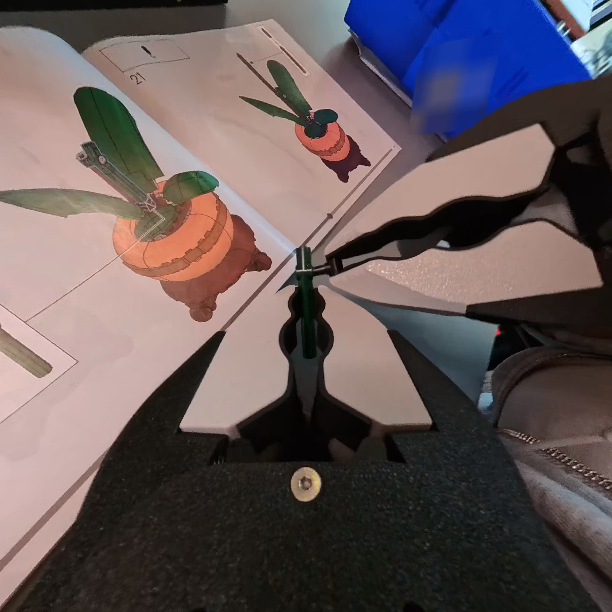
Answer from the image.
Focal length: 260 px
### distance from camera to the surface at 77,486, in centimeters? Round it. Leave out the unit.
9

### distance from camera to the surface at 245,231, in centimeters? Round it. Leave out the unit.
14

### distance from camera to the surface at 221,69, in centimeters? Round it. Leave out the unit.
20

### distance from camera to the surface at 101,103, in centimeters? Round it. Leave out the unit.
13

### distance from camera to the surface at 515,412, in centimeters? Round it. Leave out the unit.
16

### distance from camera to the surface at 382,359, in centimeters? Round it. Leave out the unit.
8

